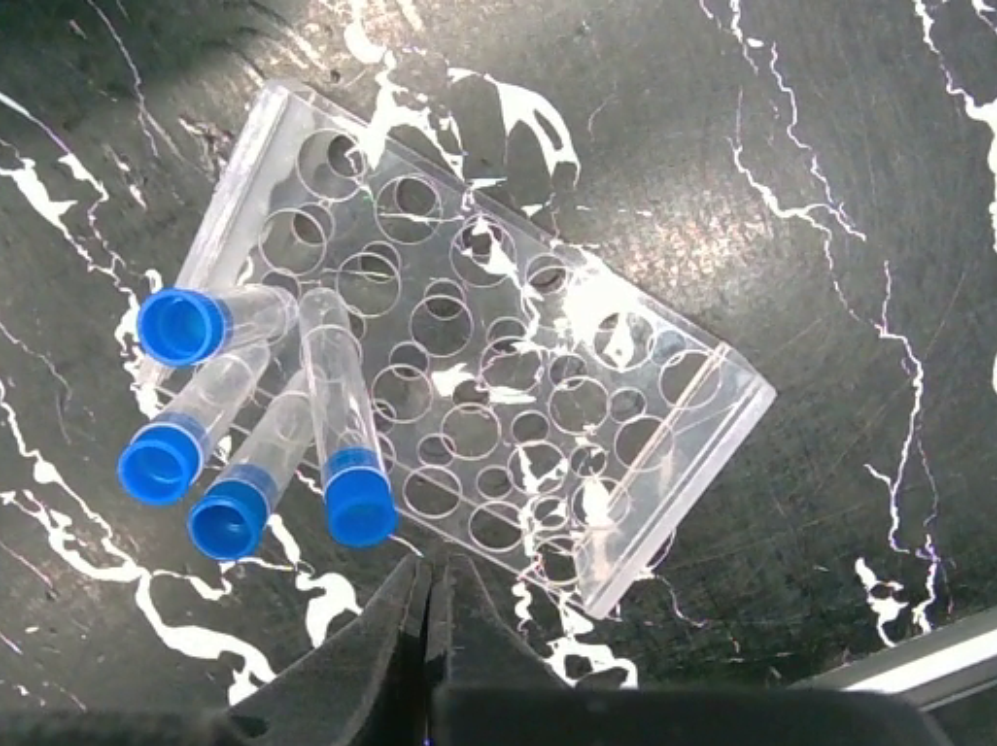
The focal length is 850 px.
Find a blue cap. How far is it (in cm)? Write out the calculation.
Location: (183, 321)
Endpoints: (138, 314), (221, 341)
Size in the image = sqrt((221 - 138)^2 + (341 - 314)^2) = 87 px
Physical size ≈ 1.4 cm
Distance = focal length * physical size / size in the image = 850 * 1.4 / 87 = 13.7 cm
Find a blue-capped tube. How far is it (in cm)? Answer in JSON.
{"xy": [171, 445], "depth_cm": 15.0}
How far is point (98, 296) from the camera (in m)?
0.224
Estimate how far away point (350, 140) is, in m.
0.207
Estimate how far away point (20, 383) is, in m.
0.235
